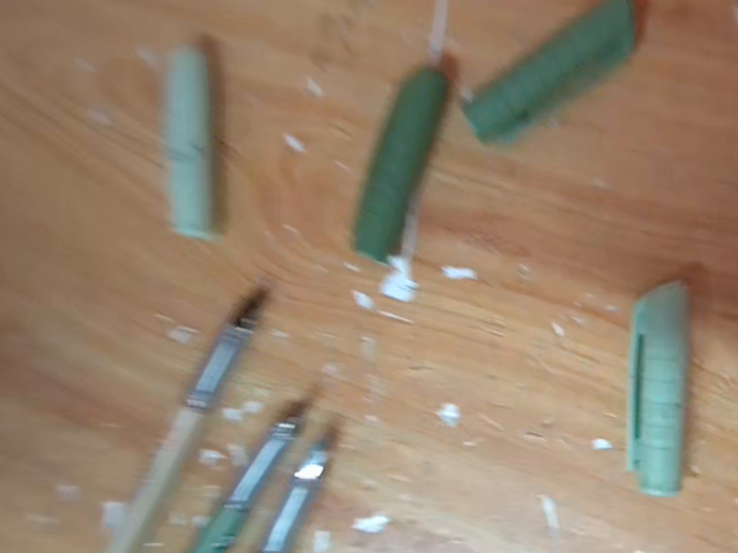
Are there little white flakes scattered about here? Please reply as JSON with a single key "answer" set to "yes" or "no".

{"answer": "yes"}

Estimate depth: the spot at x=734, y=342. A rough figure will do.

162 mm

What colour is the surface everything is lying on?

The surface is a warm orange-brown.

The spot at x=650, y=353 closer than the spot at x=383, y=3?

Yes

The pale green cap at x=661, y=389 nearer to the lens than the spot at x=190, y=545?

Yes

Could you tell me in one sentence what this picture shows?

A slightly blurry view of a wooden surface with four green cap-like pieces, three paintbrush-like tools with metal collars and dark tips, and scattered white bits.

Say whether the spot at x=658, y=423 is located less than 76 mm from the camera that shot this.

No

